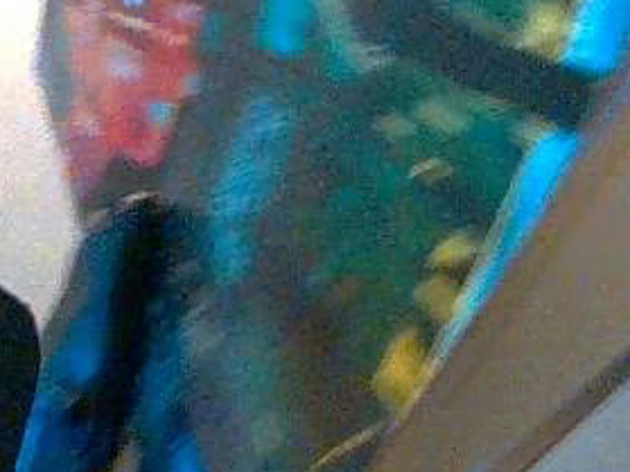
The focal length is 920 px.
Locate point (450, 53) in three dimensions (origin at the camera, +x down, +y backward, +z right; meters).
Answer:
(-0.016, -0.080, 0.012)

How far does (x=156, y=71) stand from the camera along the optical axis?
16.4 cm

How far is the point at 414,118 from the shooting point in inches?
3.29

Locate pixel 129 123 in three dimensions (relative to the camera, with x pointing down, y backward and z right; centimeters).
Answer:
(-2.2, -17.2, -3.5)

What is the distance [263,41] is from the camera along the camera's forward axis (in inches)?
4.90

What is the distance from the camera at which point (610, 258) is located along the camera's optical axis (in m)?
0.078

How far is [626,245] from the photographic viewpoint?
0.078 metres

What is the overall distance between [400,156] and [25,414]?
0.149ft

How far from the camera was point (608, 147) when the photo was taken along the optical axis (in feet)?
0.229

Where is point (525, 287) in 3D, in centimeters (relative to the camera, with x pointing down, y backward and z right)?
(0.4, -7.6, 1.7)

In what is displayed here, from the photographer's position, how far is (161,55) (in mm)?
162

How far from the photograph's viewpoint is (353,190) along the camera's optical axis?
0.303ft

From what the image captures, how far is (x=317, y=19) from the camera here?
109mm
